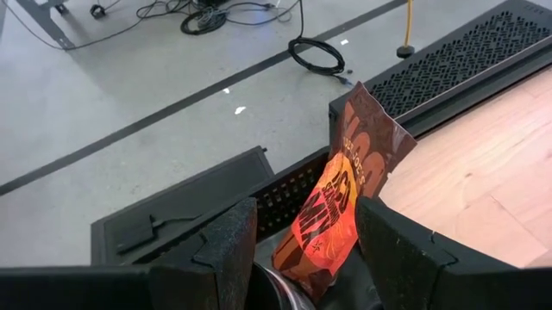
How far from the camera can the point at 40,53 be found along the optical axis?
2.02 metres

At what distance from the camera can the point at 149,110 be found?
1.53 meters

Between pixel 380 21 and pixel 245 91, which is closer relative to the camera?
pixel 245 91

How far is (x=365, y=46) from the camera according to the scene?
151.4cm

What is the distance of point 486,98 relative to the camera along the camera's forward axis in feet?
0.80

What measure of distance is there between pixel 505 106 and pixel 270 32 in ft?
5.43

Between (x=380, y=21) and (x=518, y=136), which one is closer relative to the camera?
(x=518, y=136)

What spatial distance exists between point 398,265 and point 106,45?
238.5cm

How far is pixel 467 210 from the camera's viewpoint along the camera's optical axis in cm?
20.1

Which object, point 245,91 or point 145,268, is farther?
point 245,91

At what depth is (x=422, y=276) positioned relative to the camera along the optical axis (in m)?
0.07

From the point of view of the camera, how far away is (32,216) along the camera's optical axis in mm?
1285

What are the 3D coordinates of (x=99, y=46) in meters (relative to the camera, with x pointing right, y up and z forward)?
(-1.265, 0.792, 1.954)

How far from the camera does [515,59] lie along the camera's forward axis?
25.3 centimetres

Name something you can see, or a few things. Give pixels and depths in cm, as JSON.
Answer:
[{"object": "brown-and-orange packet", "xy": [341, 194], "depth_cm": 15.3}]

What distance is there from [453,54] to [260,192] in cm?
67.5

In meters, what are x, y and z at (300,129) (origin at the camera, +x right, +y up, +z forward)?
(0.103, 0.131, 1.292)

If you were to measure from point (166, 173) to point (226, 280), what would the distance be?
1.33 m
